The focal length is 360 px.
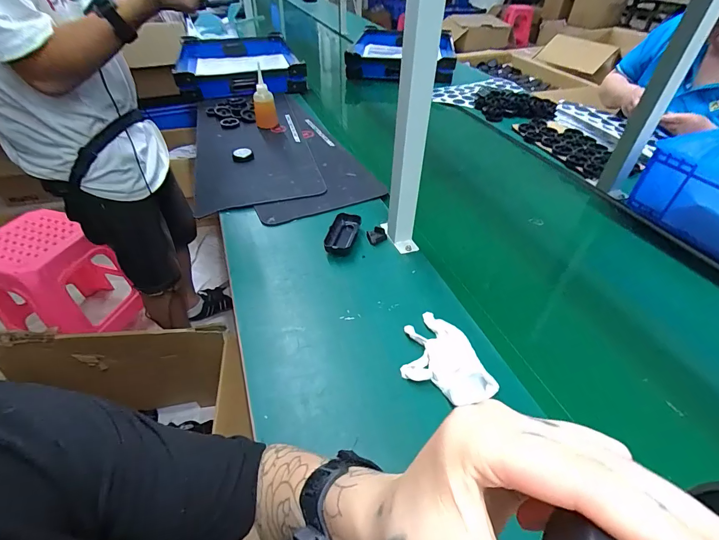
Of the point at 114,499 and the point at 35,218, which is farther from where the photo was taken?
the point at 35,218

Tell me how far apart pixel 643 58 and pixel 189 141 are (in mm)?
1974

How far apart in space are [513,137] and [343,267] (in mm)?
772

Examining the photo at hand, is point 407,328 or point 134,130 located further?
point 134,130

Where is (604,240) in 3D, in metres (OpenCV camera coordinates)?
(0.589, -0.070, 0.867)

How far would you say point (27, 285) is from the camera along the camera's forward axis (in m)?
1.083

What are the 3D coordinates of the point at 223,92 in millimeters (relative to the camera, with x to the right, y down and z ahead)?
(-478, -621, 1261)

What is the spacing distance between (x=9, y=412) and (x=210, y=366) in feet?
3.089

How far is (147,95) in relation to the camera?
6.671ft

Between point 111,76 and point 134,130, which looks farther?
point 134,130

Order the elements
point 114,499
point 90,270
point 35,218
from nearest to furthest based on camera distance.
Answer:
1. point 114,499
2. point 35,218
3. point 90,270

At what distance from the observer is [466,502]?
0.132 metres

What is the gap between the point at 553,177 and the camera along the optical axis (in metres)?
0.993

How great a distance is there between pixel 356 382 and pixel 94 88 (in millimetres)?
753

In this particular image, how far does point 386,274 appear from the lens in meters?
0.639

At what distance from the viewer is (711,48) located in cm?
91.6

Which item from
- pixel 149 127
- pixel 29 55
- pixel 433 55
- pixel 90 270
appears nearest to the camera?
pixel 433 55

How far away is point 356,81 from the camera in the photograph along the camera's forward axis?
5.127ft

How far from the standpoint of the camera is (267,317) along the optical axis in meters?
0.571

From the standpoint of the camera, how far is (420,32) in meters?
0.472

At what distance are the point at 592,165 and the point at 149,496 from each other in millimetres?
1064

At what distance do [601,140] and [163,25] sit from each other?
6.065ft

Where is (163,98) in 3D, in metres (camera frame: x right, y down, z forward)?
(-1.090, -0.953, 2.002)
